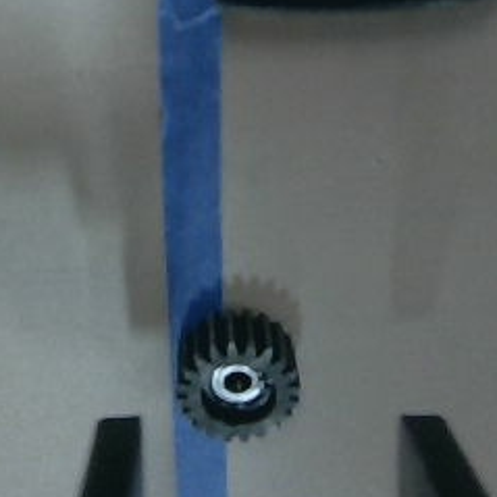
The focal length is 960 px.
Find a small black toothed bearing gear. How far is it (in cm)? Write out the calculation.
Position in the image: (238, 387)
Opposite edges: (238, 310), (238, 437)
Apparent size = 437 - 310 = 127 px
Actual size ≈ 2.3 cm
Depth = focal length · actual size / apparent size = 960 · 2.3 / 127 = 17.4 cm
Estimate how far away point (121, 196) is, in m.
0.16
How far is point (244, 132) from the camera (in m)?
0.16
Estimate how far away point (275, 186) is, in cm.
16.4
